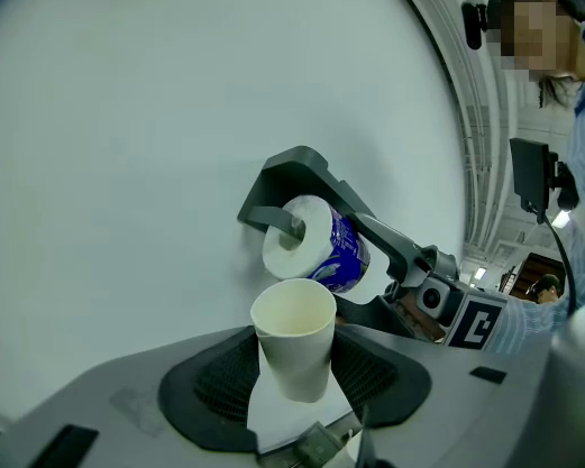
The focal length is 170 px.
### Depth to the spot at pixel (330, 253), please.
Around 15.6 cm

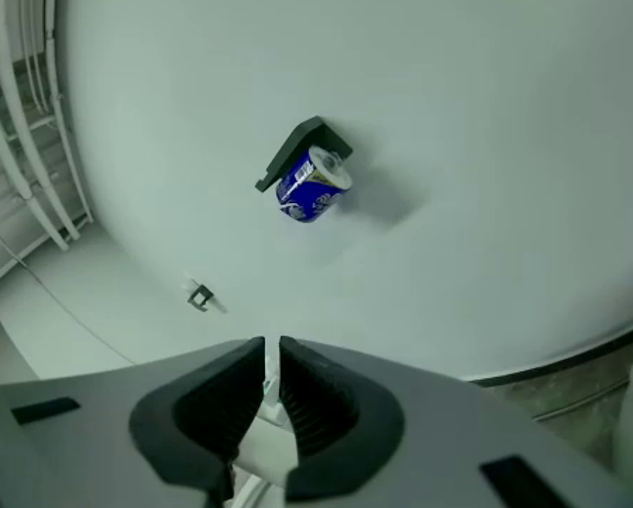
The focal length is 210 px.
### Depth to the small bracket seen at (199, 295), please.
Around 121.4 cm

